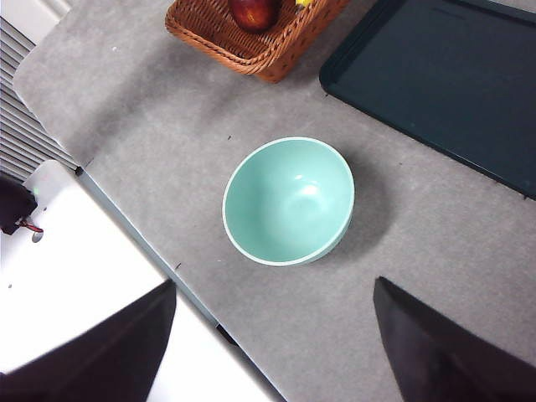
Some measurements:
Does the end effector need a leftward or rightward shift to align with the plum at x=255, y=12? The plum at x=255, y=12? left.
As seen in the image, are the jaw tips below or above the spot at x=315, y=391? In the image, the jaw tips are above the spot at x=315, y=391.
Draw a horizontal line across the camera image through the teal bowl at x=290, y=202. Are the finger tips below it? Yes.
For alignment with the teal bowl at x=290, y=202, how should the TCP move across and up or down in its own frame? You'd move 15 mm right and 66 mm down.
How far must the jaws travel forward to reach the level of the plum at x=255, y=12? That'd be 394 mm.
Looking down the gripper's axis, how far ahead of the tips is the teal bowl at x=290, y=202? Roughly 245 mm.
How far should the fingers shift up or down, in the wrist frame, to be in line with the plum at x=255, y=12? The plum at x=255, y=12 is 116 mm up.
